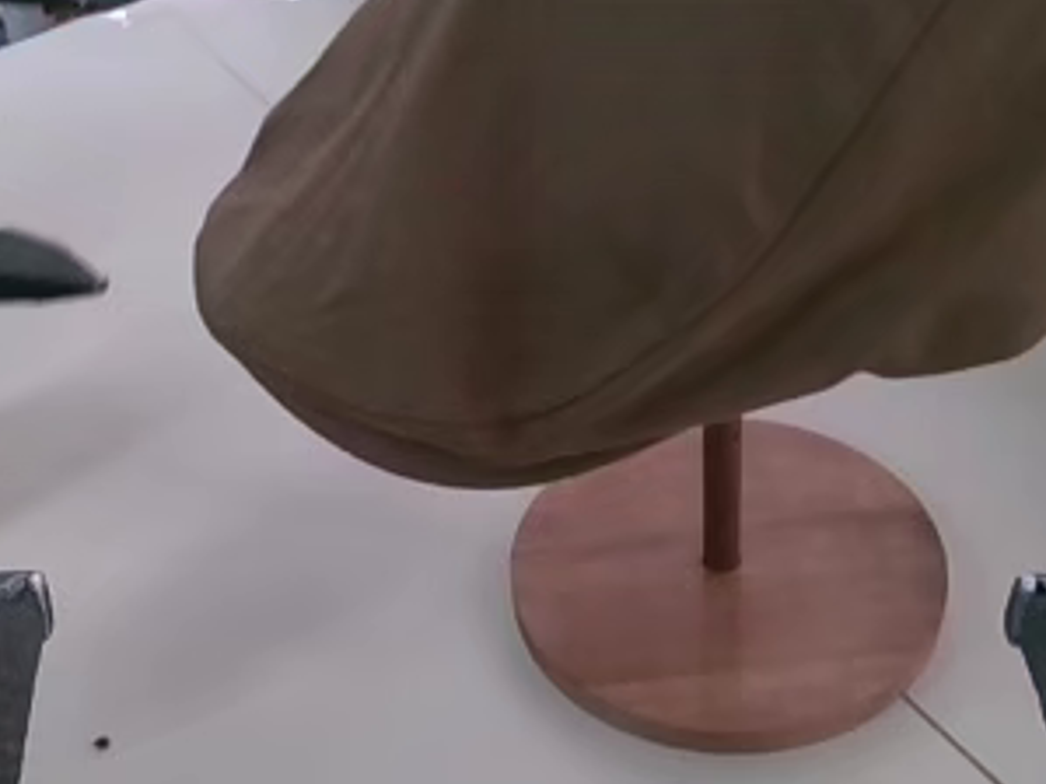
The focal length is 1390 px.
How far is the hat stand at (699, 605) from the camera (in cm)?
45.1
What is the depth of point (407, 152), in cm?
29.2
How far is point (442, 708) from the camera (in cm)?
42.7
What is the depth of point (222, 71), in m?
0.763
